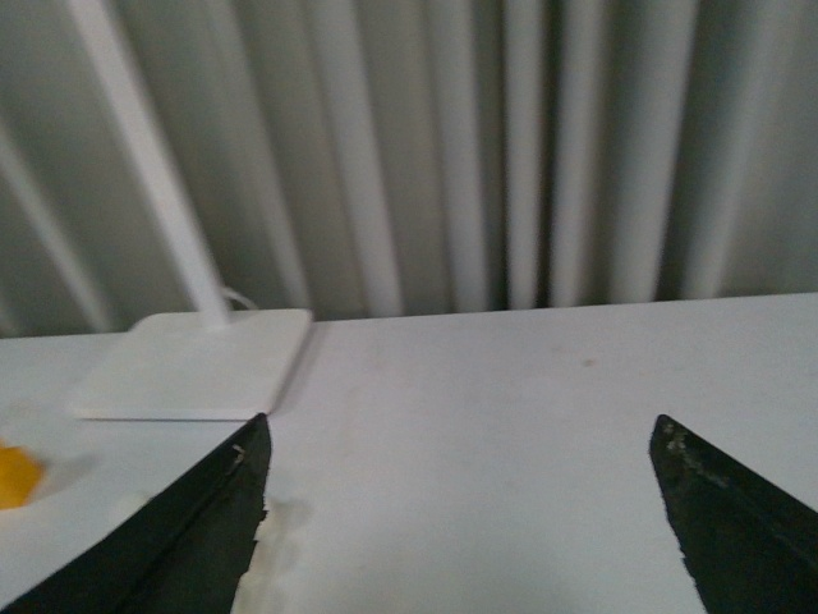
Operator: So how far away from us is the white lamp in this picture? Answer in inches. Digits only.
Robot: 20.2
